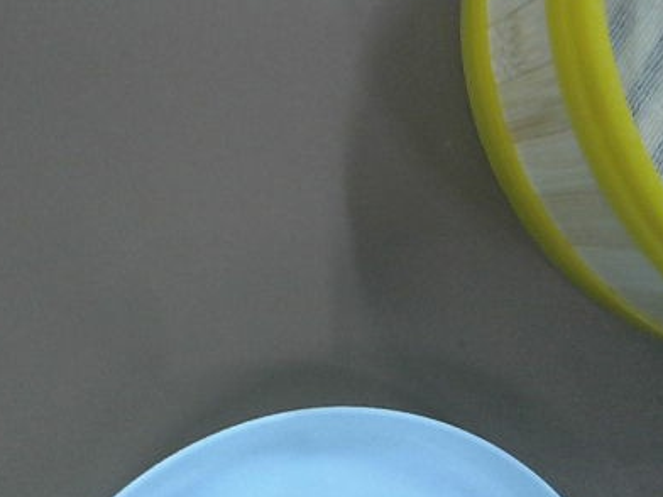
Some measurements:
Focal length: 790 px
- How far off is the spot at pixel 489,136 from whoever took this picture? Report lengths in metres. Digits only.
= 0.226
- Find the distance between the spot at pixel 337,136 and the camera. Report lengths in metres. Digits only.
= 0.233
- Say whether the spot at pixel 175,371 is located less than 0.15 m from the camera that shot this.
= no
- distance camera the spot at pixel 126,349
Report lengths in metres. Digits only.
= 0.221
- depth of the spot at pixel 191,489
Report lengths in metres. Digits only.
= 0.215
